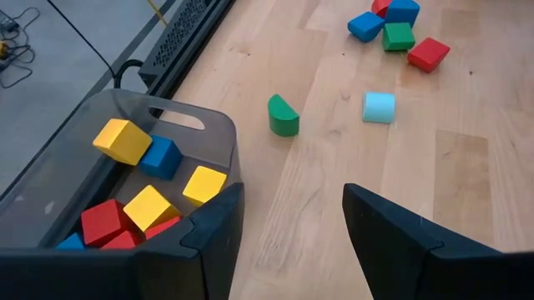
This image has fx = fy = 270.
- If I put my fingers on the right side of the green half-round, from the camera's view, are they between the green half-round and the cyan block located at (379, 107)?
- Yes.
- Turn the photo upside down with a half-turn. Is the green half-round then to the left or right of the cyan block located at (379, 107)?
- Right.
